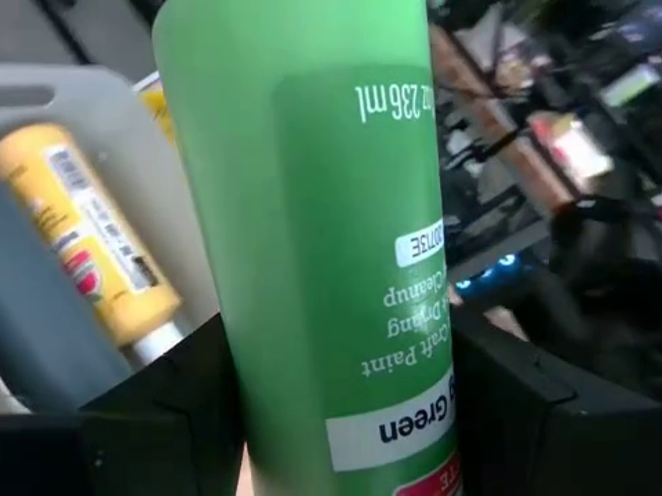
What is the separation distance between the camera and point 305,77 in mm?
61

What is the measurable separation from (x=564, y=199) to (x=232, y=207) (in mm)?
1367

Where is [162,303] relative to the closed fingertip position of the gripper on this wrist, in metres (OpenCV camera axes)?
(-0.092, 0.011, 0.120)

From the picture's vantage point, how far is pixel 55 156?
234 mm

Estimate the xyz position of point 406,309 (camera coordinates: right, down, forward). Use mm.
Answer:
(11, 9, 71)

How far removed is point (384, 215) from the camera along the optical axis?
0.220ft

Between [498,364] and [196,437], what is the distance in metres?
0.048

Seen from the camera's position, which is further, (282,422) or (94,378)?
(94,378)

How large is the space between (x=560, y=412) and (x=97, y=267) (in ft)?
0.726

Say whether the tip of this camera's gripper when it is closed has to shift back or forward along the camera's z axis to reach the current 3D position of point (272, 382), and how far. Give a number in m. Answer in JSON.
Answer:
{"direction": "back", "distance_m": 0.037}

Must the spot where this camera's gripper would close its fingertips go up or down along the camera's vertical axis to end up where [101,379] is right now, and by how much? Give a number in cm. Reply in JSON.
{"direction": "down", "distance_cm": 4.5}

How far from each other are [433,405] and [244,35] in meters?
0.065

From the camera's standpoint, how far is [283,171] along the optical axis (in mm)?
64

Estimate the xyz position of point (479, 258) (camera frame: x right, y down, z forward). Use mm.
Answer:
(456, 32, 1423)

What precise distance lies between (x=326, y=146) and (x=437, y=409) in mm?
48

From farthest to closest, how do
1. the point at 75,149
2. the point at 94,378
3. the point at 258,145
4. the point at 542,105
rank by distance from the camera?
the point at 542,105 > the point at 75,149 > the point at 94,378 > the point at 258,145

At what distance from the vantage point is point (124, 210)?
0.288 meters

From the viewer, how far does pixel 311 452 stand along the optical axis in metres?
0.072

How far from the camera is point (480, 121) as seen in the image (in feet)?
4.180

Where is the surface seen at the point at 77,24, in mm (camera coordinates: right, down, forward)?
(-899, -796, 1530)

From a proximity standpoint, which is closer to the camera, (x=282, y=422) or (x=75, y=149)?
(x=282, y=422)

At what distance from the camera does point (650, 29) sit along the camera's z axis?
245.0cm

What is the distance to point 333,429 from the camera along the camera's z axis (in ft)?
0.232

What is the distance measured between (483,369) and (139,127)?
0.841 ft

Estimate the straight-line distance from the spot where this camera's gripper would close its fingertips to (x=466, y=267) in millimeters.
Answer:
1407

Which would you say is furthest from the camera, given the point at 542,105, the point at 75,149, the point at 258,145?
the point at 542,105

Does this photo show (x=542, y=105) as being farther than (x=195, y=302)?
Yes
